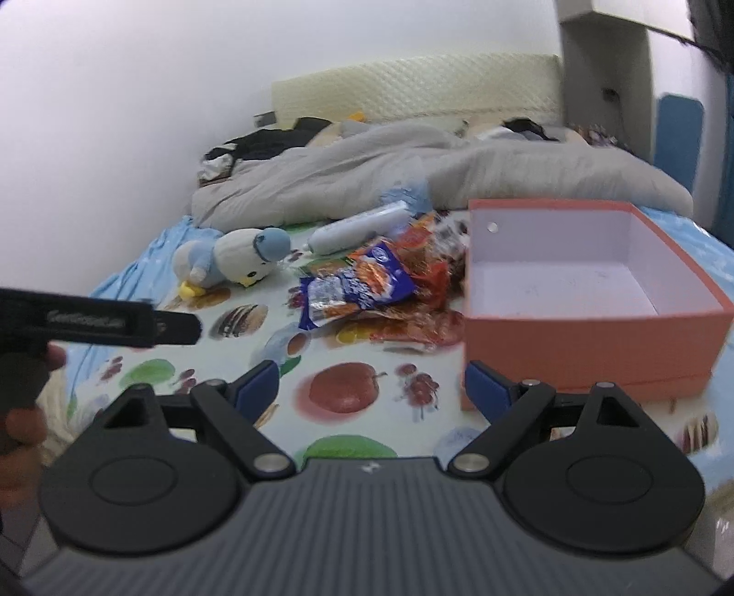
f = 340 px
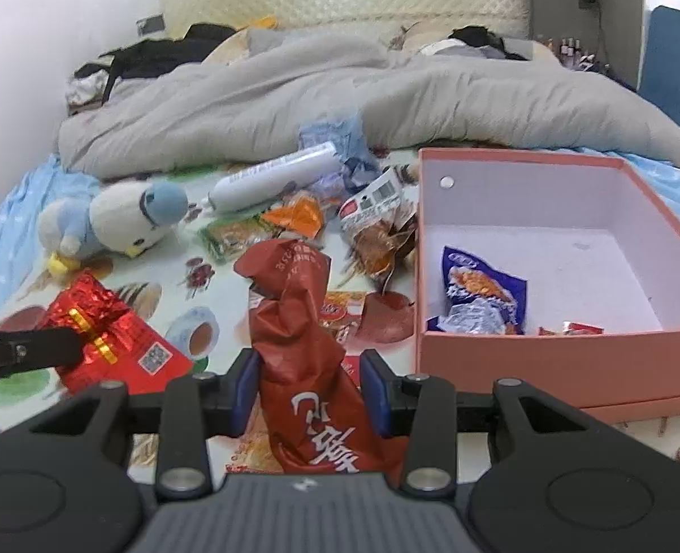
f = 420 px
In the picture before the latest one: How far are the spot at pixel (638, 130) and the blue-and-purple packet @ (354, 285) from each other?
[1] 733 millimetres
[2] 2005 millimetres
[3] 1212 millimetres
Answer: 2
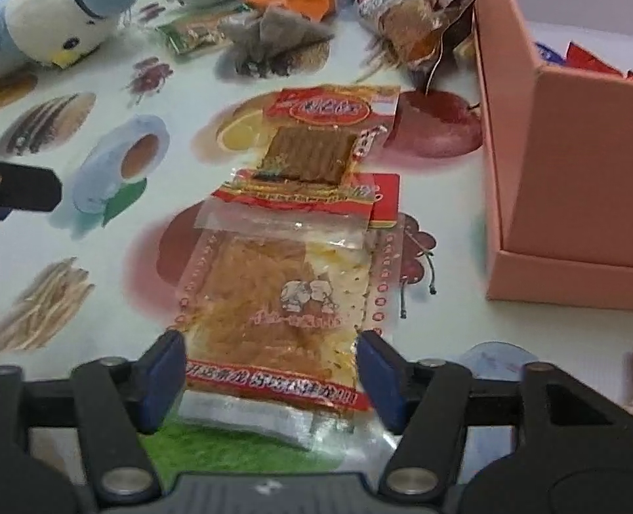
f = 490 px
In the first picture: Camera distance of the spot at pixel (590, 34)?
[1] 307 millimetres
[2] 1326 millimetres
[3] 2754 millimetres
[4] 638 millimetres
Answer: 2
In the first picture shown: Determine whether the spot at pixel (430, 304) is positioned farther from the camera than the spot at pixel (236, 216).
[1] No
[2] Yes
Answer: 1
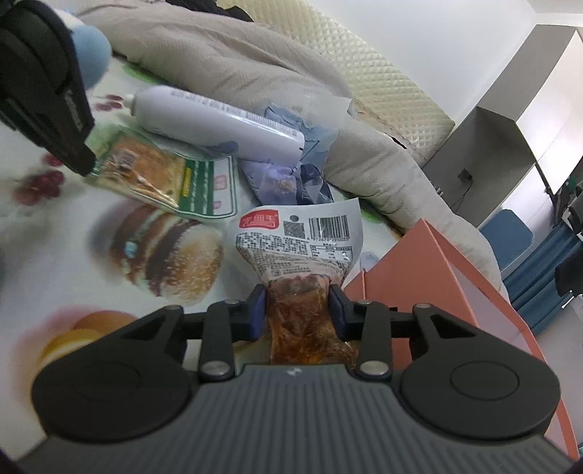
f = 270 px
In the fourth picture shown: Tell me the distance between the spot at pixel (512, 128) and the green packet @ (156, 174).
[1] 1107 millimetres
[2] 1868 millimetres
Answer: 2
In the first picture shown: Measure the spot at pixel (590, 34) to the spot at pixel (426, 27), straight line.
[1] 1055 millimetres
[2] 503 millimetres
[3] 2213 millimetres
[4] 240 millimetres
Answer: 1
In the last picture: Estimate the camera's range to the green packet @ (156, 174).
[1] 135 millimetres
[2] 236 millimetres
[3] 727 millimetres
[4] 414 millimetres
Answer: 2
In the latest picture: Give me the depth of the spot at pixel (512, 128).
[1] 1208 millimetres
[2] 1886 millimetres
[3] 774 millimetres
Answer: 1
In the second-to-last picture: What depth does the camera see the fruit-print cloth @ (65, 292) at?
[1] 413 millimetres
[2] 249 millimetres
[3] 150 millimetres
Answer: 2
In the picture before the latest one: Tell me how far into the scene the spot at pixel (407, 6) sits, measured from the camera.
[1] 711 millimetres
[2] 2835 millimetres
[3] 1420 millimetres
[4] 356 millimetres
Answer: 4
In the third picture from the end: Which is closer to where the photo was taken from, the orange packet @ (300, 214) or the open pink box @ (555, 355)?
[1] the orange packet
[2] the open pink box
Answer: 2
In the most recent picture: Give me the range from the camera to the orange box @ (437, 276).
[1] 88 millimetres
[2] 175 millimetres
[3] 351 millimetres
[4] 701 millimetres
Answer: 2
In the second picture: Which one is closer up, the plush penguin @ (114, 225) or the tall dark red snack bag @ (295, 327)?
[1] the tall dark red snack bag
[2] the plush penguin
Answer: 1
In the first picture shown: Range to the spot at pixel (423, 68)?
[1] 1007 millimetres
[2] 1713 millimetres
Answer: 2
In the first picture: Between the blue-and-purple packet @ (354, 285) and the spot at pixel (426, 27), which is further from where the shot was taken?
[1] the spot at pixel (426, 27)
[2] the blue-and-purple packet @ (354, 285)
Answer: 1
